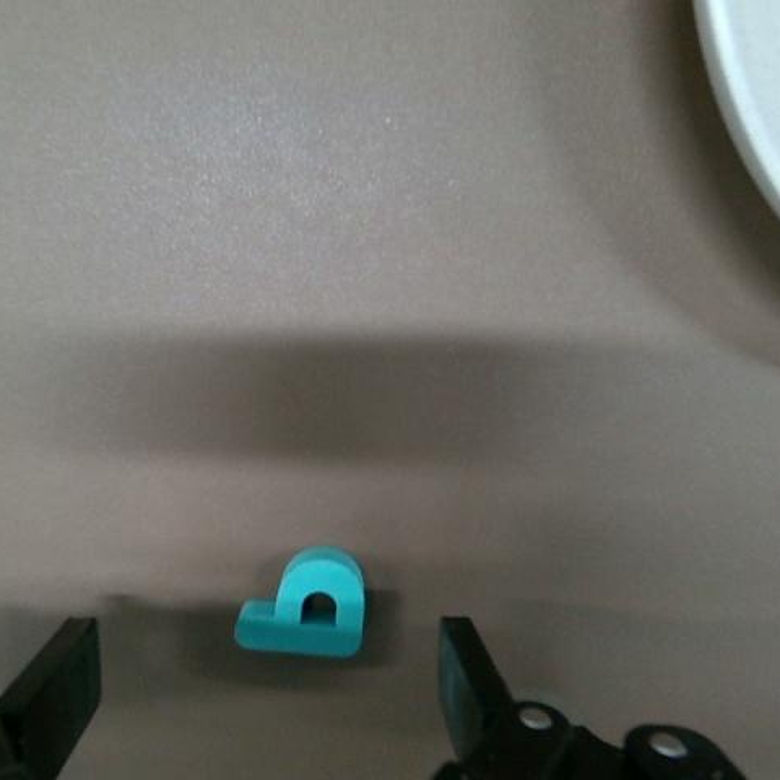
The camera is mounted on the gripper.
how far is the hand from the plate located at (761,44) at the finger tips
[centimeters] The plate located at (761,44) sits 17.3 centimeters from the gripper's fingertips.
